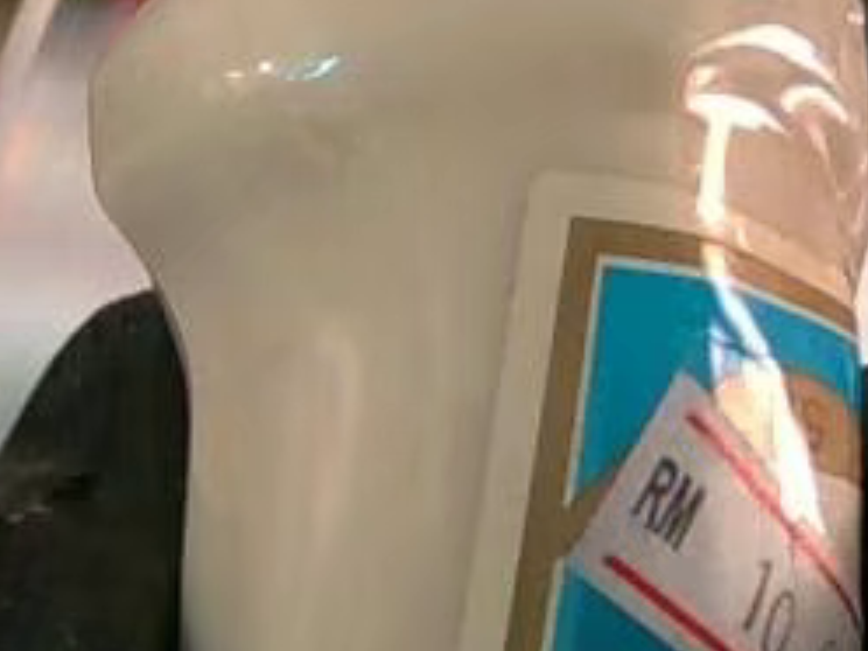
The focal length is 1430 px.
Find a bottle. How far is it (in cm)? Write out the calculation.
Location: (484, 173)
Edge pixels: (193, 451), (858, 435)
Apparent span = sqrt((858 - 193)**2 + (451 - 435)**2) = 665 px
True span ~ 3.3 cm
Distance from the camera = focal length * true span / apparent span = 1430 * 3.3 / 665 = 7.1 cm
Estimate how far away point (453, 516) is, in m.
0.063
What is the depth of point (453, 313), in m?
0.065
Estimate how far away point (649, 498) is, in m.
0.064
